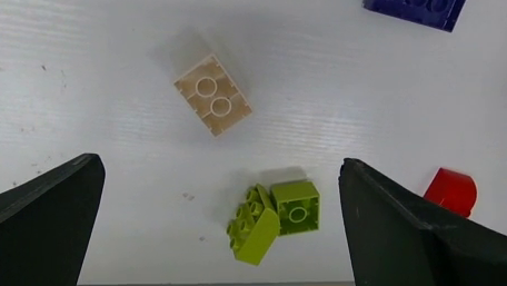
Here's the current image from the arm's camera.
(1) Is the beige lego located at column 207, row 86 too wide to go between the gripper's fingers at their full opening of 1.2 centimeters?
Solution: Yep.
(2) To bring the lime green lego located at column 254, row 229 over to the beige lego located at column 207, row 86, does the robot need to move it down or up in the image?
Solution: Up.
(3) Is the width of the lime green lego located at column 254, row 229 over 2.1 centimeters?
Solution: Yep.
